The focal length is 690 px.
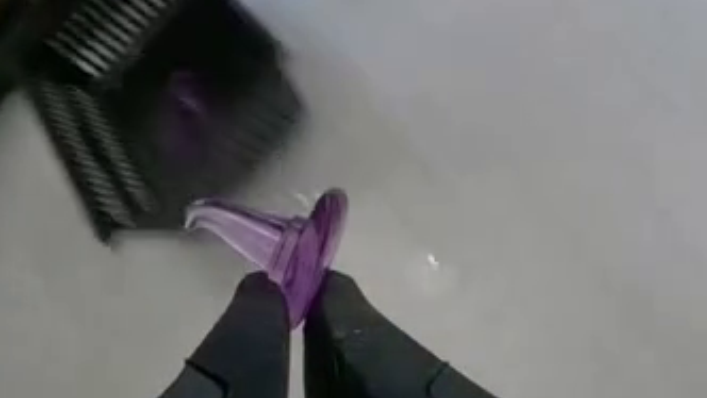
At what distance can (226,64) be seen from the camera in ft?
1.16

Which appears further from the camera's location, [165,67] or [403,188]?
[165,67]

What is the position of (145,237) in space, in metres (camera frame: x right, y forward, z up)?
(-0.107, 0.347, -0.020)

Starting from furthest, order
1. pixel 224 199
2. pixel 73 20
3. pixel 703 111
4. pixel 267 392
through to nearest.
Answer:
pixel 73 20 > pixel 224 199 > pixel 703 111 > pixel 267 392

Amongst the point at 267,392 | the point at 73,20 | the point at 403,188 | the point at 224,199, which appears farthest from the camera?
the point at 73,20

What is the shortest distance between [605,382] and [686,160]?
7.9cm

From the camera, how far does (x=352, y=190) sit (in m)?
0.30

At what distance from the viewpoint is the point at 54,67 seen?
369mm

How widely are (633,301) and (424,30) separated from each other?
0.463 ft

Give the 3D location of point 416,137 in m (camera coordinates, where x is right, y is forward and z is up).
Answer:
(0.025, 0.299, 0.026)

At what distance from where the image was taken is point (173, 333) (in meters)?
0.32

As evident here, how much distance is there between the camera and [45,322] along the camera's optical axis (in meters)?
0.36

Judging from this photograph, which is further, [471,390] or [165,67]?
[165,67]

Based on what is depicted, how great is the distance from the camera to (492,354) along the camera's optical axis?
0.26m

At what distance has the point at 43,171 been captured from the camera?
1.301 feet

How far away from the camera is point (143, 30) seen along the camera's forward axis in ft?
1.26

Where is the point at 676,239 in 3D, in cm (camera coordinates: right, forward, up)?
(10.4, 24.6, -1.3)

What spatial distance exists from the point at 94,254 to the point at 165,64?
111 mm

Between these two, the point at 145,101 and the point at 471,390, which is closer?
the point at 471,390

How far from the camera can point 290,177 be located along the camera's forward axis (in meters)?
0.32

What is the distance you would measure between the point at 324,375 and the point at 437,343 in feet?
0.60

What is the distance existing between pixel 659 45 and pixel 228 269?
194 millimetres

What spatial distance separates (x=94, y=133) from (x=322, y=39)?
0.13m
